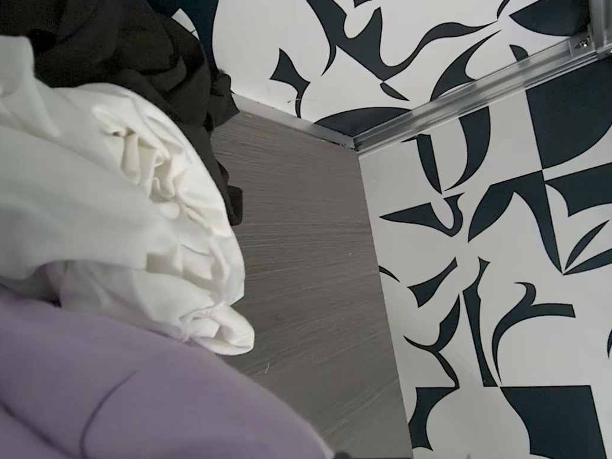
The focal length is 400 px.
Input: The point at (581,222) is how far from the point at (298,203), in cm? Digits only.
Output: 44.8
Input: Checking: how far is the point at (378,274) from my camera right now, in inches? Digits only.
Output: 29.8
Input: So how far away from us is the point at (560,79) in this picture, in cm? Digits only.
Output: 65.3
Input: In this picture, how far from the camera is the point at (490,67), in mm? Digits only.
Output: 672
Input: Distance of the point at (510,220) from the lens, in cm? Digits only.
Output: 68.8
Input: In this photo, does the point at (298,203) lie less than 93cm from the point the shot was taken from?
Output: yes
